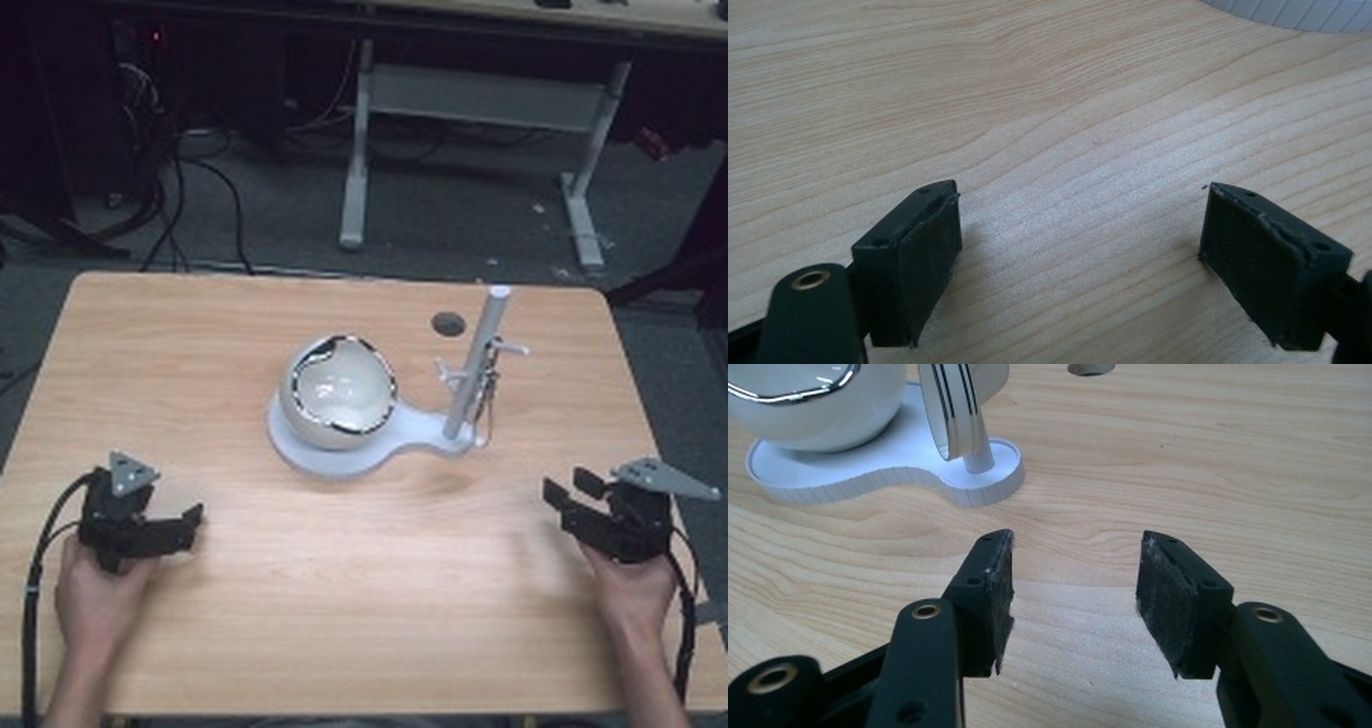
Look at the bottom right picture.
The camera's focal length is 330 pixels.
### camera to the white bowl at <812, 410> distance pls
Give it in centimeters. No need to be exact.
21 cm

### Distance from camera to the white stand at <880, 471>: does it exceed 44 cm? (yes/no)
No

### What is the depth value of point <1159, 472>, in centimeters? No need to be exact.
22 cm

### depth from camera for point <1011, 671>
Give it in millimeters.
147 mm

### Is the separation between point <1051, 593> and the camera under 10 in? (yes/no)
Yes

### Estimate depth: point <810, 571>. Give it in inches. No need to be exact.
8 in

